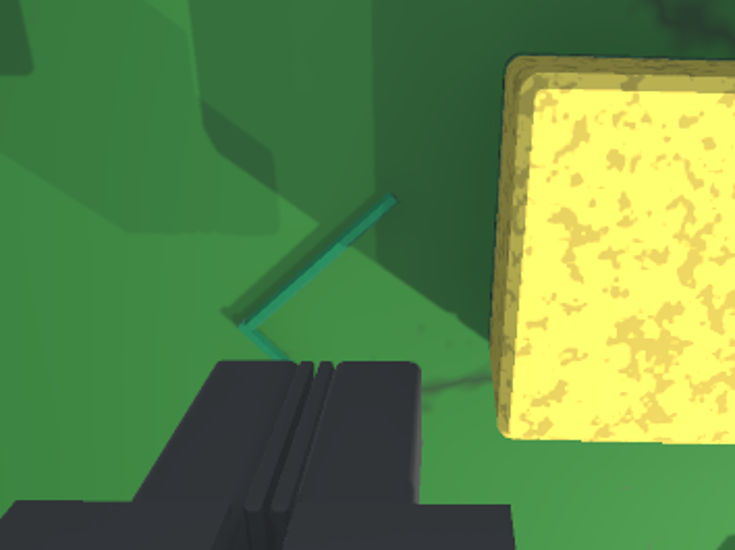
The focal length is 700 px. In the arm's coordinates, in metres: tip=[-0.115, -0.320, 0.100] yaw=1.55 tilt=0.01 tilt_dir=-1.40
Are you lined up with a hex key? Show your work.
Hex key: pixel (310, 275)
Going straight down, the gripper lands at: (354, 299)
Offset right in the image ≈ -0.008 m
Offset up in the image ≈ 0.007 m
Image right, in the arm's axes = (cos(yaw), sin(yaw)) = (cos(1.55), sin(1.55)) = (0.021, 1.000)
Image up, in the arm's axes = (-sin(yaw), cos(yaw)) = (-1.000, 0.021)
Move = offset right × image right + offset up × image up = -0.008 × (0.021, 1.000) + 0.007 × (-1.000, 0.021) = (-0.007, -0.008) m
Target = tip + move = (-0.115, -0.320) + (-0.007, -0.008) = (-0.122, -0.328) m
Distance to move = √((-0.007)² + (-0.008)²) = 0.011 m
Lined up (within 0.02 m)? 0.011 < 0.02, so yes
